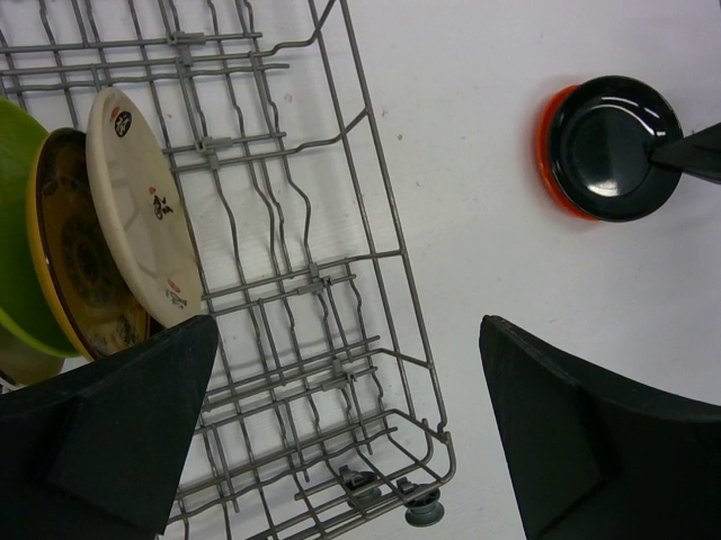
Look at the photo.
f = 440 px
**Question:** Straight-line distance, gripper fingertips to the rack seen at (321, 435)?
**Answer:** 25.4 cm.

**Question:** How distant is the lime green plate seen at (26, 315) from the gripper fingertips?
**Answer:** 16.2 cm.

